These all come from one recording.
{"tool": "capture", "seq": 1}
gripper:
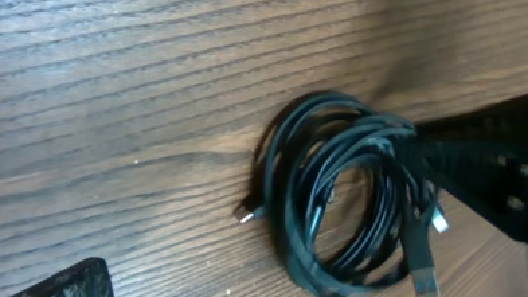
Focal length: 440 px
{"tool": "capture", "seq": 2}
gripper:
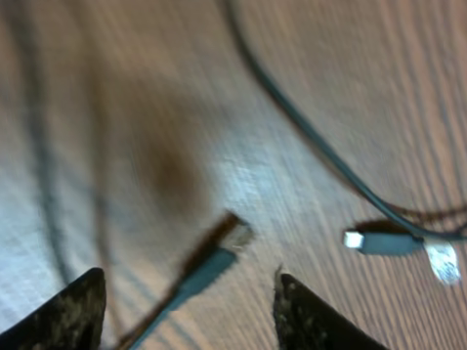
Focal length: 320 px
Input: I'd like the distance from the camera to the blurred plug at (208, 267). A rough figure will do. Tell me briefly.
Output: The depth is 5 inches.
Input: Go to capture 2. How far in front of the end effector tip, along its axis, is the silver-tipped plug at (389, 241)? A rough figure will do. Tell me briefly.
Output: 2 inches or so.
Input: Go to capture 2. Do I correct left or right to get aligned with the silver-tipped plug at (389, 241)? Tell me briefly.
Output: Going by the photo, right.
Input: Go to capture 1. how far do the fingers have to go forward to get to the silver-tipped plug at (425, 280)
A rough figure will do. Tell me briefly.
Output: The silver-tipped plug at (425, 280): 5 inches.
